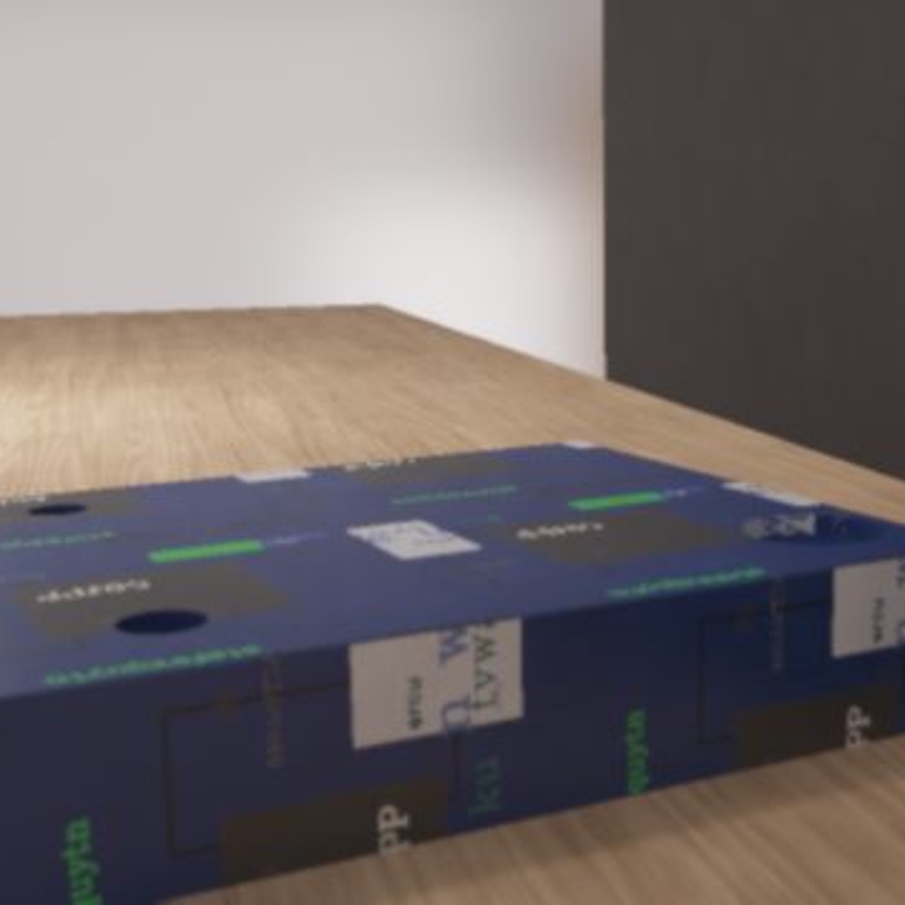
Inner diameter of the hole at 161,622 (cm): 1.6 cm
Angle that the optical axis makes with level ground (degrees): 9°
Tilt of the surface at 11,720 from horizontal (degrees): 90°
